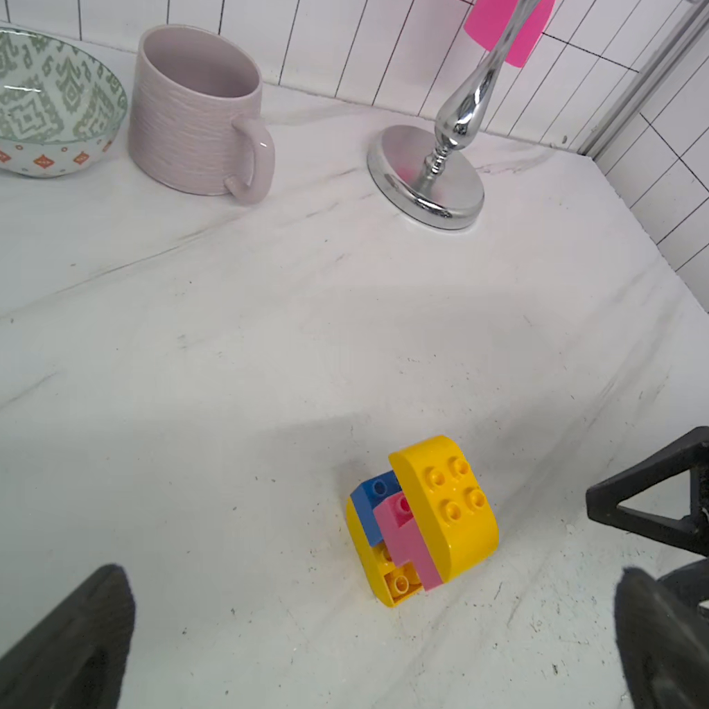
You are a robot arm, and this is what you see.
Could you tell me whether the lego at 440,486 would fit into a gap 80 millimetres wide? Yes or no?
yes
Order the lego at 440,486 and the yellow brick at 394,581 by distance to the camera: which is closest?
the lego
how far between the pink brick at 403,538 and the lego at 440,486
roughly 40 millimetres
